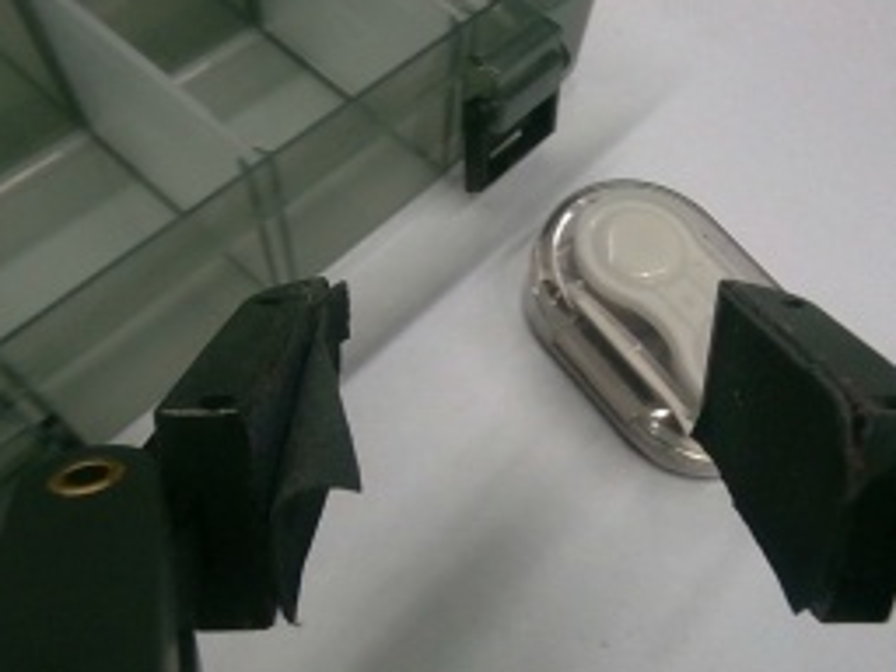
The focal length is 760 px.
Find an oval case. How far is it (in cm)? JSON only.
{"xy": [631, 313], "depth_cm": 14.5}
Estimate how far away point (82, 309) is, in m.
0.107
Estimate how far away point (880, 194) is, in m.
0.190
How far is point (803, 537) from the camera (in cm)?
8.6
